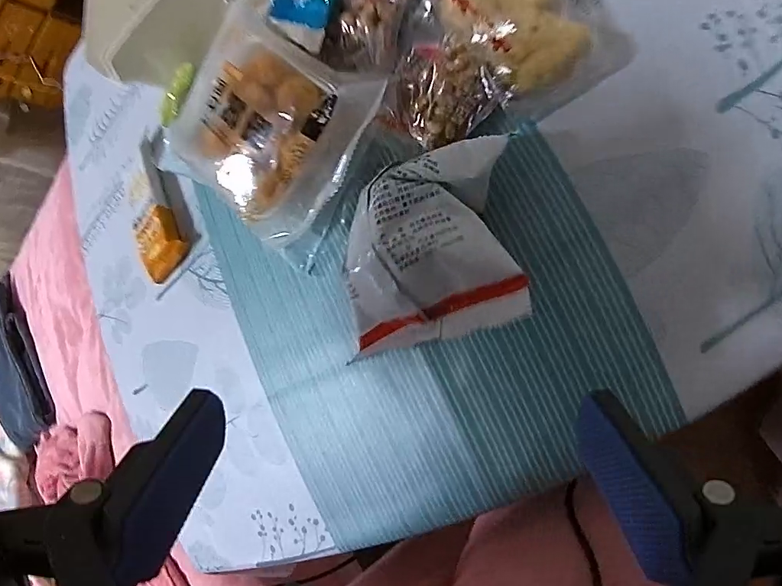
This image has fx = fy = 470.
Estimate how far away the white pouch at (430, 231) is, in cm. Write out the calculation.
True size ≈ 7.8 cm
Opposite edges: (419, 157), (448, 338)
Size in the image = √((448 - 419)² + (338 - 157)²) = 183 px
Depth = focal length · true size / size in the image = 470 · 7.8 / 183 = 20.0 cm
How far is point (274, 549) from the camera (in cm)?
30.3
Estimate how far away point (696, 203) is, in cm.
19.6
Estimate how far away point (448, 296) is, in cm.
19.1
